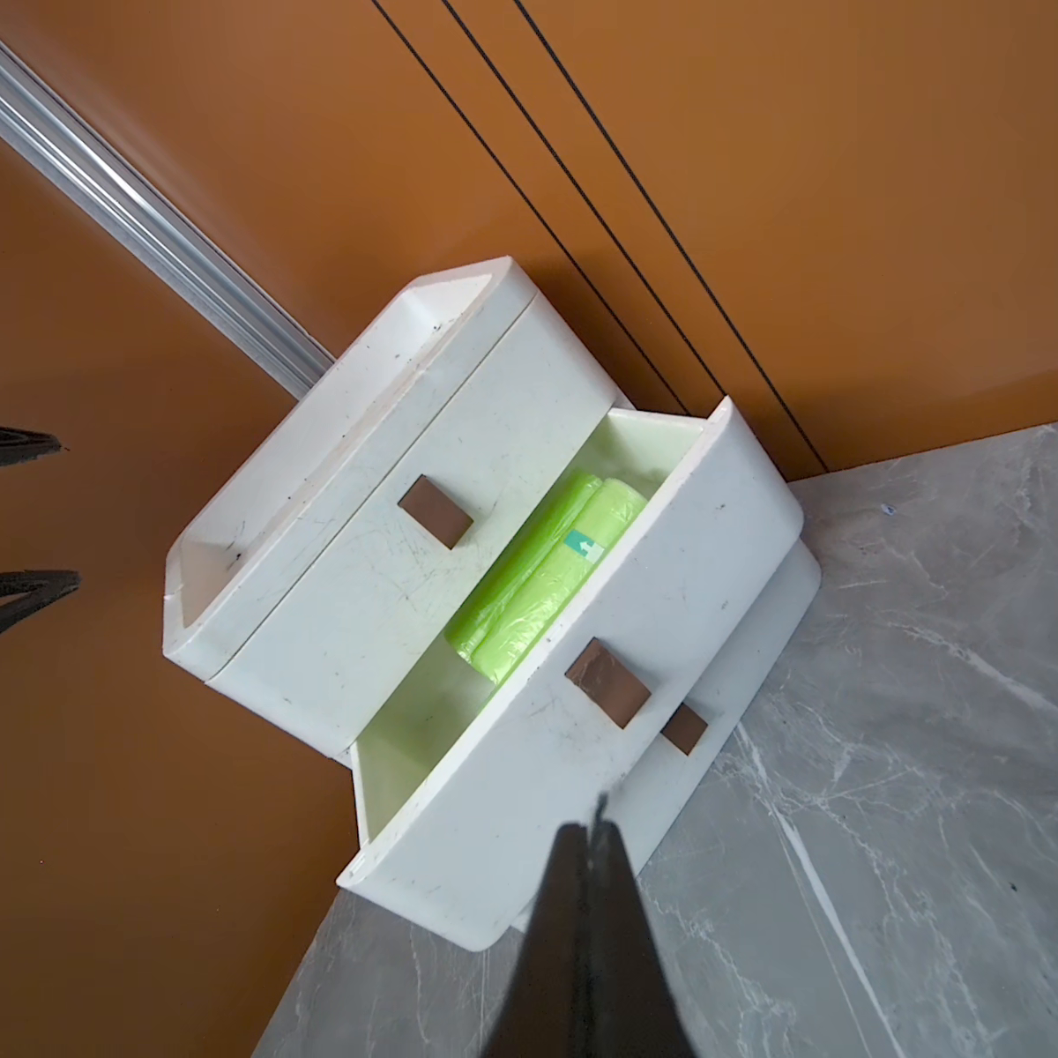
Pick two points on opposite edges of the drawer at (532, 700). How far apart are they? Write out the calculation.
Actual size ≈ 26.7 cm
Endpoints: (375, 901), (747, 428)
Size in pixels = √((747 - 375)² + (901 - 428)²) = 602 px
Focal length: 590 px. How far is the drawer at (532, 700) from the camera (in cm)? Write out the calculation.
Distance from the camera = focal length × actual size / size in pixels = 590 × 26.7 / 602 = 26.2 cm
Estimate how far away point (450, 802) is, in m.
0.27
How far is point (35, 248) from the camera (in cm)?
49.9
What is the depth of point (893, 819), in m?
0.27
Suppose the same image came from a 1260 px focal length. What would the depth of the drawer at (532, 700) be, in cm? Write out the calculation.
Distance from the camera = focal length × actual size / size in pixels = 1260 × 26.7 / 602 = 55.9 cm
